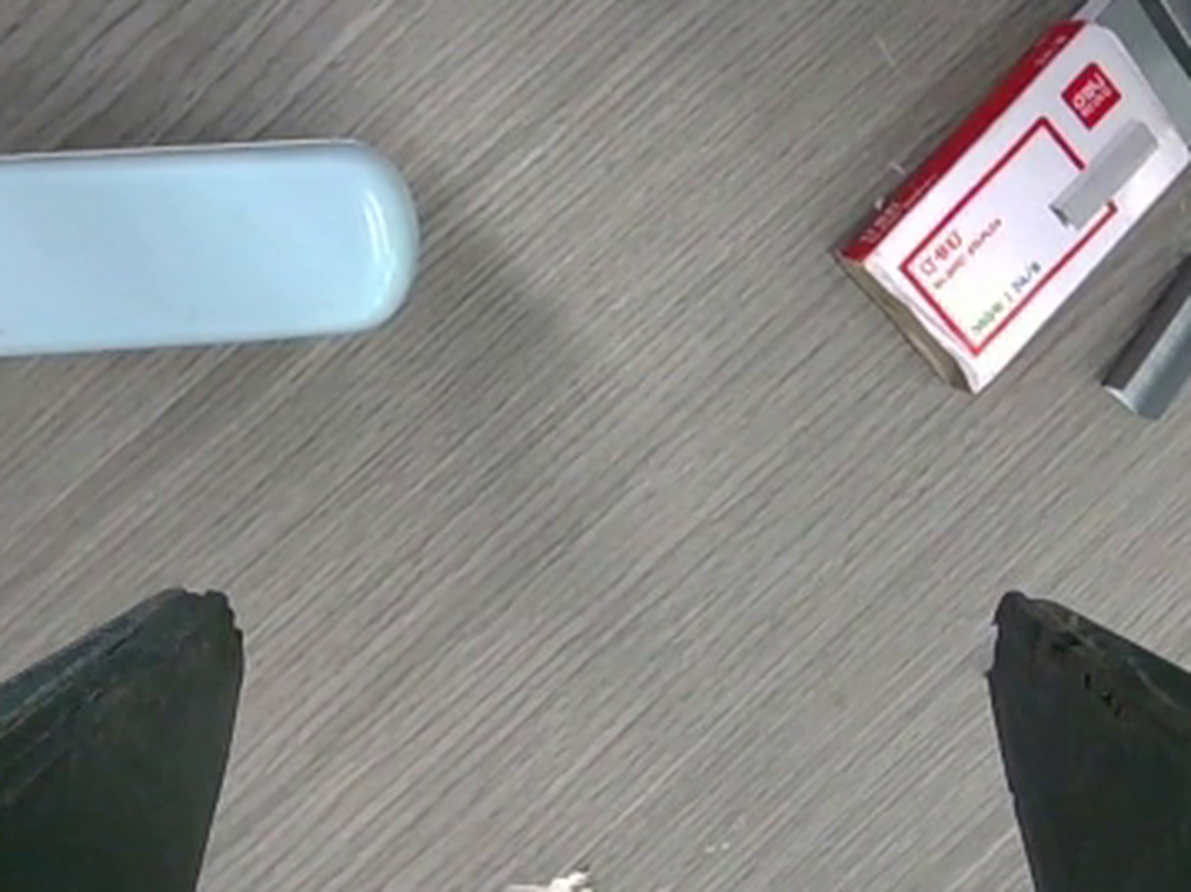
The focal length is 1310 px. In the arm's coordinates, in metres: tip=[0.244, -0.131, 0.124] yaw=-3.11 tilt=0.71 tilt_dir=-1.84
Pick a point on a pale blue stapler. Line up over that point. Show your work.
Pale blue stapler: pixel (38, 254)
Spot straight below the gripper: (471, 441)
Offset right in the picture ≈ -0.067 m
Offset up in the picture ≈ 0.040 m
Picture right, in the arm's axes = (cos(yaw), sin(yaw)) = (cos(-3.11), sin(-3.11)) = (-1.000, -0.032)
Picture up, in the arm's axes = (-sin(yaw), cos(yaw)) = (0.032, -1.000)
Move = offset right × picture right + offset up × picture up = -0.067 × (-1.000, -0.032) + 0.040 × (0.032, -1.000) = (0.068, -0.038) m
Goal = tip + move = (0.244, -0.131) + (0.068, -0.038) = (0.312, -0.169) m
Length of the move = √(0.068² + (-0.038)²) = 0.078 m
Lined up to begin with (within 0.02 m)? 0.078 ≥ 0.02, so no
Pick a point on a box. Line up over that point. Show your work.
Box: pixel (1019, 204)
Spot straight below the gripper: (471, 441)
Offset right in the picture ≈ 0.110 m
Offset up in the picture ≈ 0.046 m
Picture right, in the arm's axes = (cos(yaw), sin(yaw)) = (cos(-3.11), sin(-3.11)) = (-1.000, -0.032)
Picture up, in the arm's axes = (-sin(yaw), cos(yaw)) = (0.032, -1.000)
Move = offset right × picture right + offset up × picture up = 0.110 × (-1.000, -0.032) + 0.046 × (0.032, -1.000) = (-0.109, -0.050) m
Goal = tip + move = (0.244, -0.131) + (-0.109, -0.050) = (0.135, -0.181) m
Length of the move = √((-0.109)² + (-0.050)²) = 0.120 m
Lined up to begin with (within 0.02 m)? 0.120 ≥ 0.02, so no
